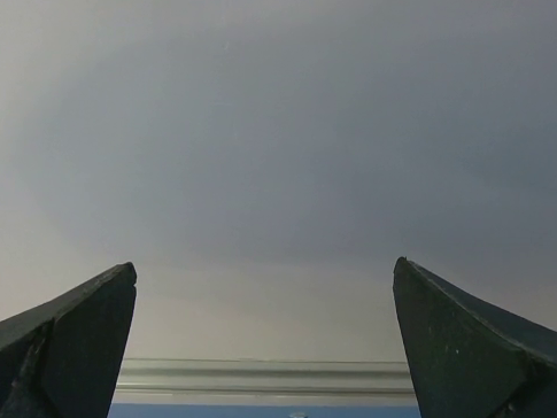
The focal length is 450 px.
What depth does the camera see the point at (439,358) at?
10.9 cm
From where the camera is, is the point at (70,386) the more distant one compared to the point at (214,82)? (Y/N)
N
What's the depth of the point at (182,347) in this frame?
48.6 cm
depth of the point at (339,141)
26.0 cm
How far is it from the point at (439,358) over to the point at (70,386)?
8.6 cm
